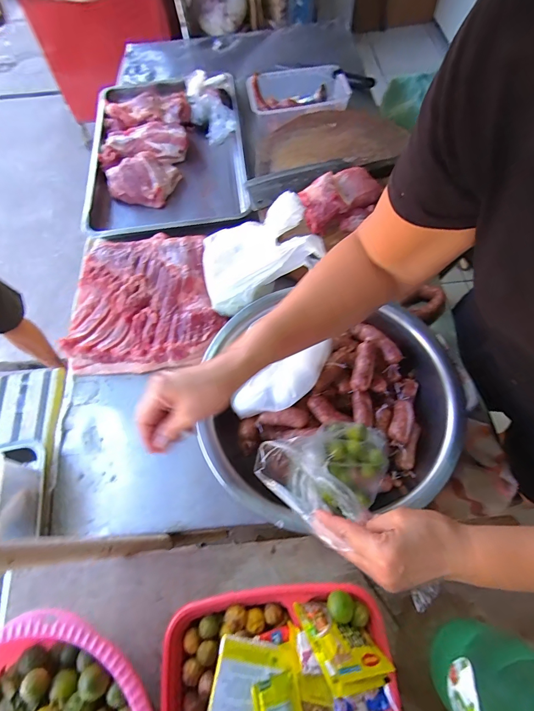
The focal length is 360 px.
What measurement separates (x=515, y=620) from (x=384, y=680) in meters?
0.158

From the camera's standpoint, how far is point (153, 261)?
0.748m

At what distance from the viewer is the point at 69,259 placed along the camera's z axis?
180.4 cm

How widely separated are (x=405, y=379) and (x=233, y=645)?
0.429 m

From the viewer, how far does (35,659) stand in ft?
1.170

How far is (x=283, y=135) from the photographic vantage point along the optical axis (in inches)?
32.88

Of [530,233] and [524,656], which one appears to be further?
[524,656]

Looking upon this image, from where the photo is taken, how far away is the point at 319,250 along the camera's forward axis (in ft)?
1.874

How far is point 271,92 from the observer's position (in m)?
0.953

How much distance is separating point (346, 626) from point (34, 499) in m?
0.498

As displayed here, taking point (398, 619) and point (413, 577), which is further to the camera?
point (398, 619)

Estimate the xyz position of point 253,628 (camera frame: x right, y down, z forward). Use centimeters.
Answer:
(-1.4, 27.5, 36.1)

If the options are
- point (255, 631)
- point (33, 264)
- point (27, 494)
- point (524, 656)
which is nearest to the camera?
point (524, 656)

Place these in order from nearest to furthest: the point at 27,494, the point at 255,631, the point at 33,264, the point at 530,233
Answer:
the point at 530,233 → the point at 255,631 → the point at 27,494 → the point at 33,264

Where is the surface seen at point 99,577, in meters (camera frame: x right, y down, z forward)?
(-0.199, 0.264, 0.425)

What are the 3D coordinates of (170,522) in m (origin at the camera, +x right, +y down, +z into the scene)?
(-0.154, 0.266, 0.575)

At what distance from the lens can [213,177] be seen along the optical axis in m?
0.897

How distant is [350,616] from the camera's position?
341 millimetres

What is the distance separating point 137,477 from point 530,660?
0.534 metres

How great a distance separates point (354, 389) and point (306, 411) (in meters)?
0.081

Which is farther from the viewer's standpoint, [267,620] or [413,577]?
[267,620]

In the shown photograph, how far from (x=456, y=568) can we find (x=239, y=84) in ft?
4.012

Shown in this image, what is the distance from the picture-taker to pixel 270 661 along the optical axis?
0.328 metres
